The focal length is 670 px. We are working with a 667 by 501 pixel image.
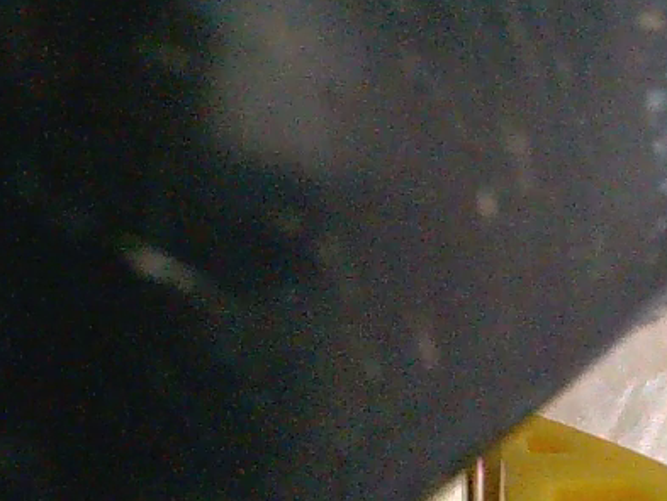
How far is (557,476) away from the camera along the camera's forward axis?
71 millimetres

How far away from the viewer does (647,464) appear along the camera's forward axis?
0.07 meters

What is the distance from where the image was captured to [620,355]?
8.71 inches

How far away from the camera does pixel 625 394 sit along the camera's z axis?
0.749ft

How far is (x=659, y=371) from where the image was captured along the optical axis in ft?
0.80

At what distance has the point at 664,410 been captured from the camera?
0.25m
